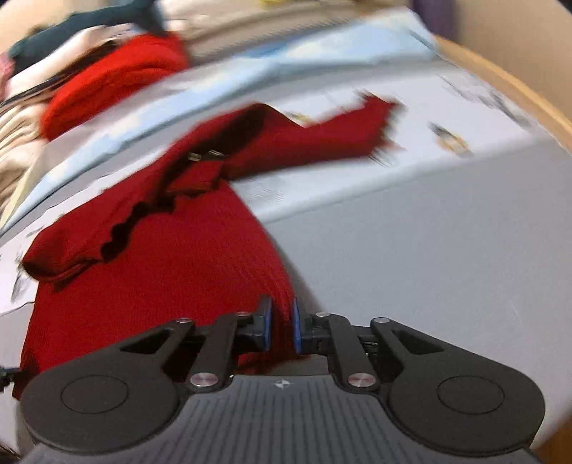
Which would the camera see as farther away: the surface at (498, 336) or the printed sheet at (447, 118)? Tell me briefly.
Looks like the printed sheet at (447, 118).
Check whether the distance from the camera to the surface at (365, 449) is below 0.64 inches.
no
Of the surface at (163, 55) and the surface at (498, 127), which sits deeper in the scene? Tell me briefly.
The surface at (163, 55) is more distant.
Looking from the camera, how much further away is the surface at (72, 160) than the surface at (419, 329)? Roughly is fine. Tell me briefly.
17 inches farther.
Determine the distance from the printed sheet at (447, 118) to the surface at (163, 55). Roughly is fine. Tell me briefly.
It comes to 31 inches.
Are the camera and the brighter red garment at (114, 79) more than 50 inches apart?
no
Tell me the distance from the camera to the surface at (200, 116). Roughly is fine. Tell me briefly.
Somewhere near 22 inches.
